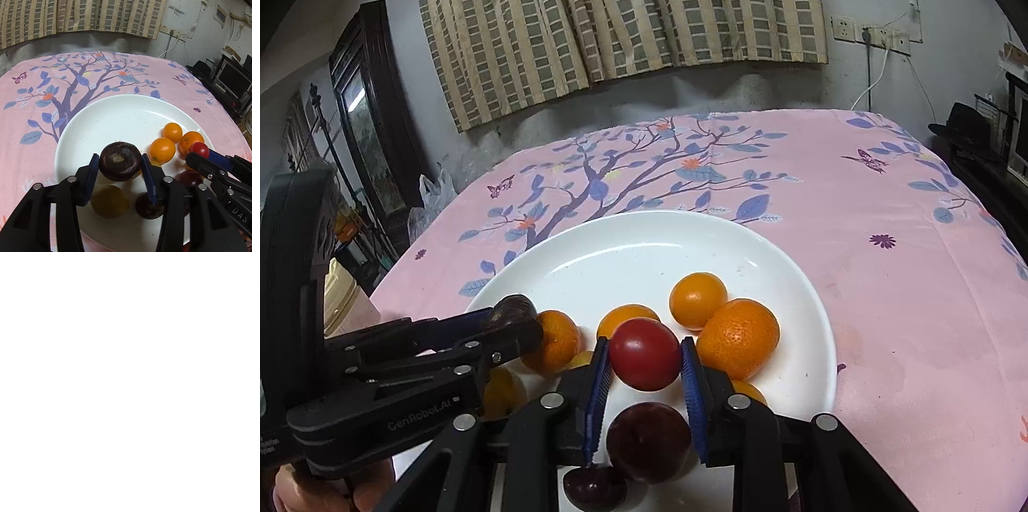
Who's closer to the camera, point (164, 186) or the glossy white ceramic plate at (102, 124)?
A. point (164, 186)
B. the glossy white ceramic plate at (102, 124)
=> A
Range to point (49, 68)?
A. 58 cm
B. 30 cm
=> B
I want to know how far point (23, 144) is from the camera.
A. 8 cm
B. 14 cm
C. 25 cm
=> B
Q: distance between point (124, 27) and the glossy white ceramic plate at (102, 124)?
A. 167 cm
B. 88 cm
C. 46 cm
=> B
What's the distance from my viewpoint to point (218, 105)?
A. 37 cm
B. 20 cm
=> A
